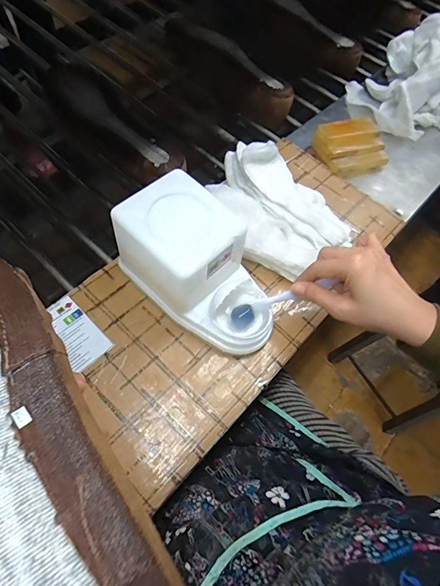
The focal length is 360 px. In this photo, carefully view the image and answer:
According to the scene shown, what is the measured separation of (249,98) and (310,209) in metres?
0.284

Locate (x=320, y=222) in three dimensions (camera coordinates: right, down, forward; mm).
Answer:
(133, -94, 481)

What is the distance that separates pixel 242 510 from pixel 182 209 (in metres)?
0.297

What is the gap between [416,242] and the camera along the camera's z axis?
160.0cm

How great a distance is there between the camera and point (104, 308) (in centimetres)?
41.5

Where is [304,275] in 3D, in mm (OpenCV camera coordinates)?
(86, -18, 368)

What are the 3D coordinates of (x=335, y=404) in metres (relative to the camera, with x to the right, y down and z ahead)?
(0.385, 0.371, 1.211)

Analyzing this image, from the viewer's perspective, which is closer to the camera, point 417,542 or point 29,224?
point 417,542

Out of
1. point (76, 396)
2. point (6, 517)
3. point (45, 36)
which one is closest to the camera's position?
point (6, 517)

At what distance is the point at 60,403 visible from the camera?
14.8cm

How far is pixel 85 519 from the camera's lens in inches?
4.90

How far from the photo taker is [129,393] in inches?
14.68

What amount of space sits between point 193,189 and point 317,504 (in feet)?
1.105

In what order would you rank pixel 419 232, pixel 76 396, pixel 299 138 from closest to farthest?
pixel 76 396, pixel 299 138, pixel 419 232

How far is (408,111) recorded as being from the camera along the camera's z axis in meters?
0.607

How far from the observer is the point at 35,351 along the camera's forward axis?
0.157 m

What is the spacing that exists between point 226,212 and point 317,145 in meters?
0.304

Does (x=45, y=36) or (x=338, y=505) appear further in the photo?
(x=45, y=36)

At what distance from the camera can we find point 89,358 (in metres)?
0.383

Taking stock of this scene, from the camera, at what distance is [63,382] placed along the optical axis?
15.6 centimetres

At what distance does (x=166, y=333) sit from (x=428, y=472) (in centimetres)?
114.7

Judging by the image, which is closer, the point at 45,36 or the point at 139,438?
the point at 139,438

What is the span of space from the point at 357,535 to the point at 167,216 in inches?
11.51
